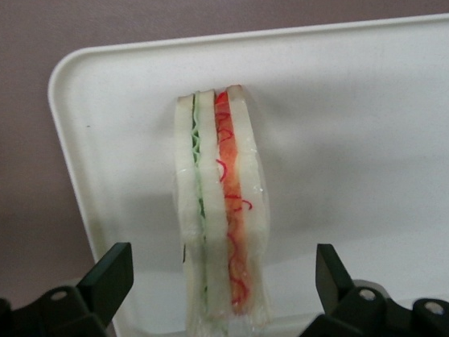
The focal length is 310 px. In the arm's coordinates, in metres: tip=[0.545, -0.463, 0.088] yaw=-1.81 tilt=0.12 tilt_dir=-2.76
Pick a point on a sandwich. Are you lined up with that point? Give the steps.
Sandwich: at (224, 208)
Where the gripper would land: (226, 247)
Offset right in the picture ≈ -0.001 m
Offset up in the picture ≈ 0.017 m
Picture right, in the arm's axes = (cos(yaw), sin(yaw)) = (cos(-1.81), sin(-1.81)) = (-0.237, -0.972)
Picture up, in the arm's axes = (-sin(yaw), cos(yaw)) = (0.972, -0.237)
Move = offset right * picture right + offset up * picture up = -0.001 * (-0.237, -0.972) + 0.017 * (0.972, -0.237) = (0.017, -0.003) m
New position = tip + move = (0.545, -0.463) + (0.017, -0.003) = (0.562, -0.466) m
Distance to move = sqrt(0.017^2 + (-0.003)^2) = 0.017 m
Lined up (within 0.02 m)? 0.017 < 0.02, so yes
